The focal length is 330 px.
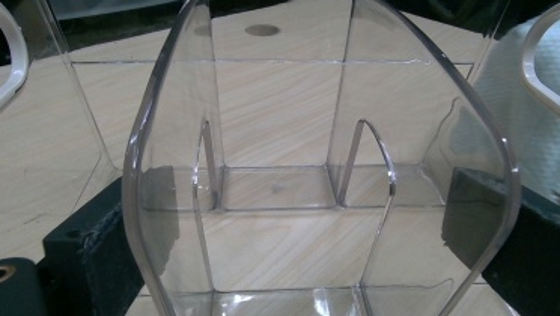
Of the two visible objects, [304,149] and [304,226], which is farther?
[304,149]

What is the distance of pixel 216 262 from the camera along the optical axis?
189 millimetres

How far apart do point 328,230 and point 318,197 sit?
28 millimetres

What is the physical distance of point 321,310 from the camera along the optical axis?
0.554 feet

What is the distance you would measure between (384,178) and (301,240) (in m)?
0.085

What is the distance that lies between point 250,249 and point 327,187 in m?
0.072

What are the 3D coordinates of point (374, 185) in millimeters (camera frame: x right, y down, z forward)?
(68, 20, 237)

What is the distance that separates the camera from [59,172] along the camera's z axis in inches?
9.27

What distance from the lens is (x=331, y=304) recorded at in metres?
0.171

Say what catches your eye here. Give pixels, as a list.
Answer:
- organizer [277, 130]

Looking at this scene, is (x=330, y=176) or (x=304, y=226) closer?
(x=304, y=226)

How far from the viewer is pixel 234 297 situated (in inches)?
6.82

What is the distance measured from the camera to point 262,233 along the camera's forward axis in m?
0.205

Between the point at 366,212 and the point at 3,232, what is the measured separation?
230 millimetres

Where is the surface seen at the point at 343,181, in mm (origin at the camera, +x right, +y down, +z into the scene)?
(45, 16, 230)

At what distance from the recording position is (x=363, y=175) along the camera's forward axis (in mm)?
244

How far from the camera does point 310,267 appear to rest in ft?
0.616

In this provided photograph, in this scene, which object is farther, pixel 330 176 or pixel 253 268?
pixel 330 176
